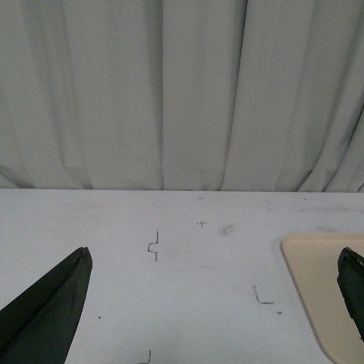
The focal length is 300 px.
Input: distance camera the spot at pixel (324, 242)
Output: 49.7 cm
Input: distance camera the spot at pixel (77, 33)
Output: 44.3 cm
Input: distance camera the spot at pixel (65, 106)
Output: 52.0 cm
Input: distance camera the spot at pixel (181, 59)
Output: 46.5 cm
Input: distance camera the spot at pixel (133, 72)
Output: 48.2 cm
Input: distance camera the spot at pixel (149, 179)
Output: 61.4 cm
